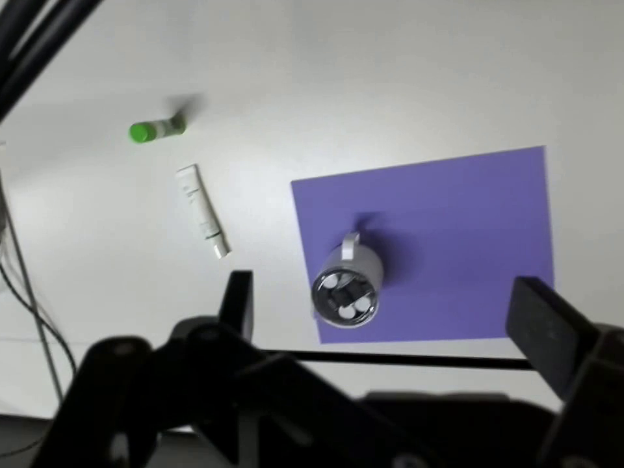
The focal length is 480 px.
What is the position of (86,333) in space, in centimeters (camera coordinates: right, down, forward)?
(-40.0, 17.7, 83.1)

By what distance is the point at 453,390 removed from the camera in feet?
2.36

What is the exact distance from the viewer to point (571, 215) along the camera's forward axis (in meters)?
0.61

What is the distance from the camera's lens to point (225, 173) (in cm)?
68.7

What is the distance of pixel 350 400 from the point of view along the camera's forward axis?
88 millimetres

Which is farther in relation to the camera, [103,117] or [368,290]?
[103,117]

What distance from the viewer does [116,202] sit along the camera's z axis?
738 mm

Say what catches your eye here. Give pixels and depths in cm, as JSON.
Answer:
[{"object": "white tube", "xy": [201, 208], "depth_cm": 69.9}, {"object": "dark slider", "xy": [350, 293], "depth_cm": 59.8}, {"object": "green-capped stick", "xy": [155, 130], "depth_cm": 63.1}, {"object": "cup", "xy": [367, 263], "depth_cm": 60.7}]

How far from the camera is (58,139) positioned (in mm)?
726

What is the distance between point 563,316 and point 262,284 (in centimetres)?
61.6

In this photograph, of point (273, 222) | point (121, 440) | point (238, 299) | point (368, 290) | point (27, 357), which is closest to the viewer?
point (121, 440)

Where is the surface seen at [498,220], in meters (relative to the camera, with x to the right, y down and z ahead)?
(0.241, -0.018, 0.628)

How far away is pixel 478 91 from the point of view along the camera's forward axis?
593mm

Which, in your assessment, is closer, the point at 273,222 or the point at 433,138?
the point at 433,138

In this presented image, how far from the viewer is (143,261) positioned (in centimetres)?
76.1

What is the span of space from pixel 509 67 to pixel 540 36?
4.5 centimetres

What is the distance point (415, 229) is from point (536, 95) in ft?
0.71

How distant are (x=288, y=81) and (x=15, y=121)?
44.3cm
